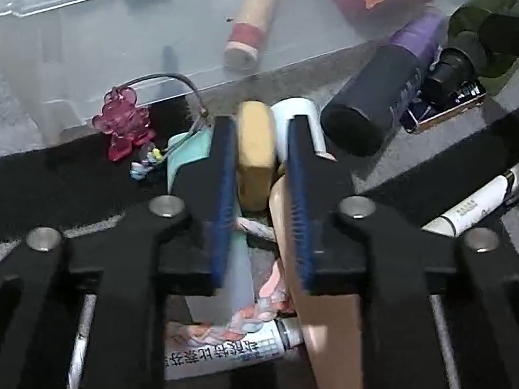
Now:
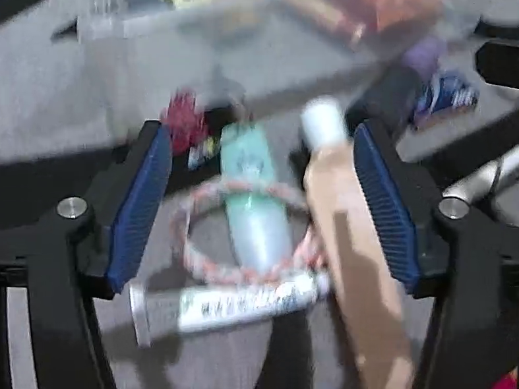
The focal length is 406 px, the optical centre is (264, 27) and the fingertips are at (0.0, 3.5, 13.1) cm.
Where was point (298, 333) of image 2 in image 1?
[264, 388]
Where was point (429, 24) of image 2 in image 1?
[428, 0]
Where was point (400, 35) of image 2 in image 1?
[394, 14]
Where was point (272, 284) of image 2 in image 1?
[233, 337]
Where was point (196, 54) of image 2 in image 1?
[146, 37]
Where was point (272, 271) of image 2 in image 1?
[233, 321]
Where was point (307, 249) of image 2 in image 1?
[275, 291]
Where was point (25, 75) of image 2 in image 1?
out of view
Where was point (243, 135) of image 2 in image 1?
[197, 137]
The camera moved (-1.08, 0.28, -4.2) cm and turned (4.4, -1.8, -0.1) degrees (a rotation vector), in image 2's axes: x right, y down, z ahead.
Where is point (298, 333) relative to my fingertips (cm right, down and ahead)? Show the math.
Same point in image 1: (264, 388)
Lens distortion: too large to triangulate
Depth by eye ≈ 12.7 cm
Right of the camera ≈ 1.4 cm
Down from the camera ≈ 12.2 cm
From the fingertips = (right, down, depth) − fingertips = (1.4, 12.2, 12.7) − (0.0, 3.5, 13.1) = (1.4, 8.7, -0.4) cm
Between the fingers? no
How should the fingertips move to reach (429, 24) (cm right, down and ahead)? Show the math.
Same point in image 1: (428, 0)
Lens distortion: too large to triangulate
Depth by eye ≈ 23.4 cm
Right of the camera ≈ 10.1 cm
Down from the camera ≈ -0.1 cm
From the fingertips = (right, down, depth) − fingertips = (10.1, -0.1, 23.4) − (0.0, 3.5, 13.1) = (10.1, -3.6, 10.3) cm
Between the fingers? no
